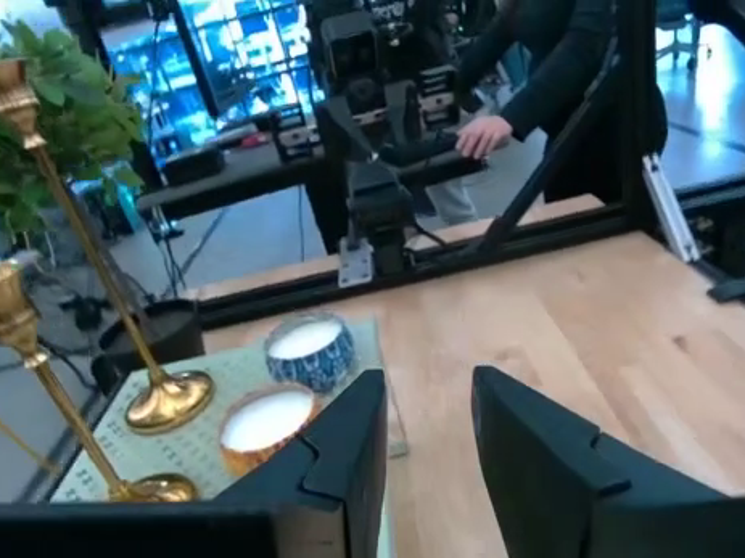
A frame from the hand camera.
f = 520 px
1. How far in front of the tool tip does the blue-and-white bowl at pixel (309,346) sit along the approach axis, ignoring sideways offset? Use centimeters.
21.7
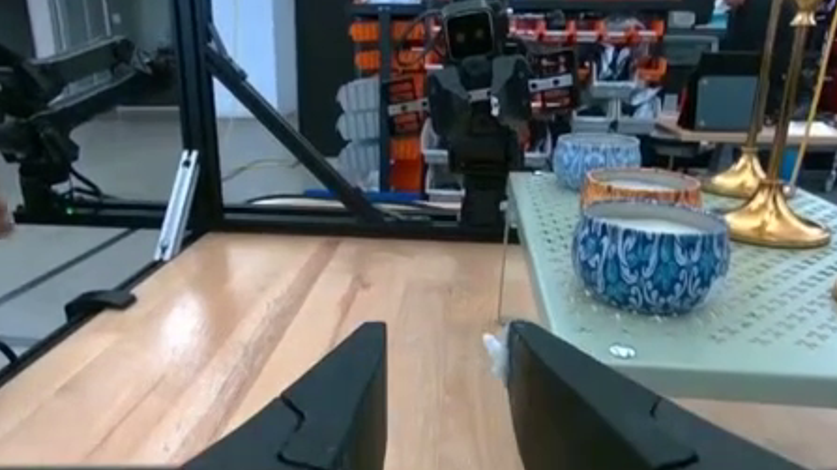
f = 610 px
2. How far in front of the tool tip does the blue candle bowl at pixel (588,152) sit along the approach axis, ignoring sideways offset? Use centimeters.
33.3
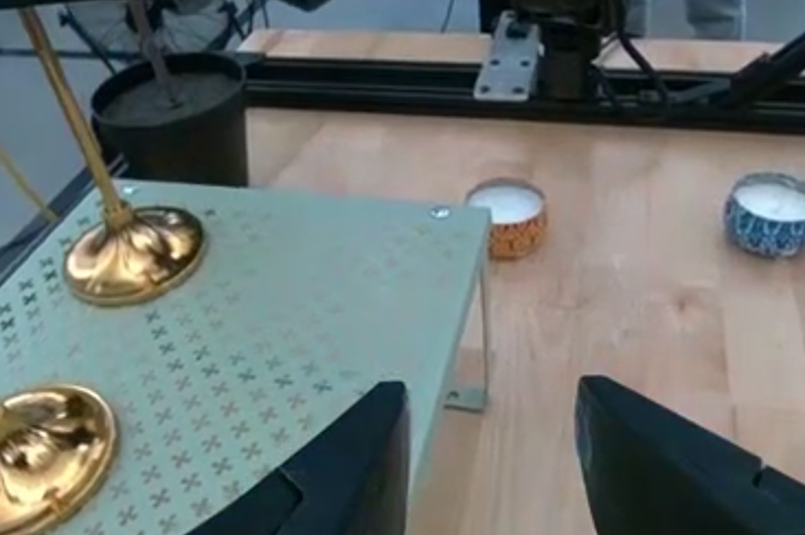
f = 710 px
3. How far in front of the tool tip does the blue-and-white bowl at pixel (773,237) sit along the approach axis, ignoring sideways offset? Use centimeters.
36.3
